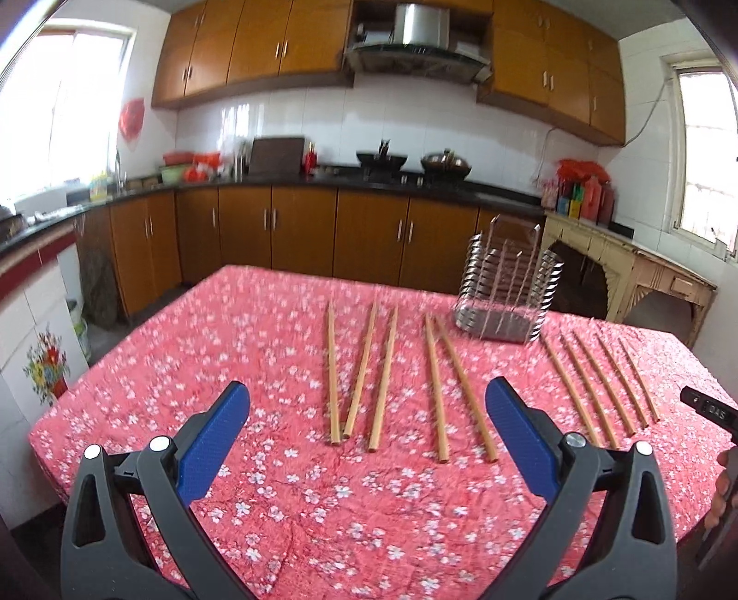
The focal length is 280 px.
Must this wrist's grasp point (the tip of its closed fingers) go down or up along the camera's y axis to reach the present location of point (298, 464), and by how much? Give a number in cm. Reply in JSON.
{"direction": "down", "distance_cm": 9.4}

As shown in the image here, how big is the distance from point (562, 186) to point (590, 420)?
2058mm

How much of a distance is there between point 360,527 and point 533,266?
1.269ft

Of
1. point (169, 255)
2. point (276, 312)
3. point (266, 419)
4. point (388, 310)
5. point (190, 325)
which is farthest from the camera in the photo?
point (169, 255)

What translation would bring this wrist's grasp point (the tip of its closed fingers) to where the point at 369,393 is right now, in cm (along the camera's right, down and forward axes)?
(0.2, 5.9, 14.7)

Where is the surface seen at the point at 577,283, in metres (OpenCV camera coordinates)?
(1.182, -0.093, 1.289)

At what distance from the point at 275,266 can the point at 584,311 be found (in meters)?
1.677

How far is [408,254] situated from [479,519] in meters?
1.434

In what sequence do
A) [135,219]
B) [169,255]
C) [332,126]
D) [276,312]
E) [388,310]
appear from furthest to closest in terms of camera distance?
[332,126] > [169,255] > [135,219] > [388,310] > [276,312]

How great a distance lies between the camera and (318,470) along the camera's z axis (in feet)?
0.620

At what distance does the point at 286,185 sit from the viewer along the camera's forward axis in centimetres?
141.8

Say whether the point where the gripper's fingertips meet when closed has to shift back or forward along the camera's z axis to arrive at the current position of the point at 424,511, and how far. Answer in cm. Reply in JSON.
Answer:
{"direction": "forward", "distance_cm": 3.2}

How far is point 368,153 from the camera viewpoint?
1.465 m

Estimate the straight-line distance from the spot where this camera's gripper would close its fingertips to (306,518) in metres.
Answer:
0.124

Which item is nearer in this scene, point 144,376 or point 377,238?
point 144,376

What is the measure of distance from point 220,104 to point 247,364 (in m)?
2.466

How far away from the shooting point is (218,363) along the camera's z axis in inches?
11.15

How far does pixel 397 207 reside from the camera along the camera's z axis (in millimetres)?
1418

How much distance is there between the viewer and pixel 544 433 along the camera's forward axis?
0.069 m

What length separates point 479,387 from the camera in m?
0.294

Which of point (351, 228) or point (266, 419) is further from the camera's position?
point (351, 228)

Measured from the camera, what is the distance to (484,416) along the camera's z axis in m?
0.253

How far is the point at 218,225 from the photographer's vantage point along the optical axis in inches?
61.11

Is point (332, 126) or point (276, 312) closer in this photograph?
point (276, 312)

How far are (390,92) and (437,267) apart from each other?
4.252 feet

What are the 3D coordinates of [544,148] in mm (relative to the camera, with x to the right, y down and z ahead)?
(1321, -1139, 1615)

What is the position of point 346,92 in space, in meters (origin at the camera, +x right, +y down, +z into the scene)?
(-0.154, -1.481, 1.634)
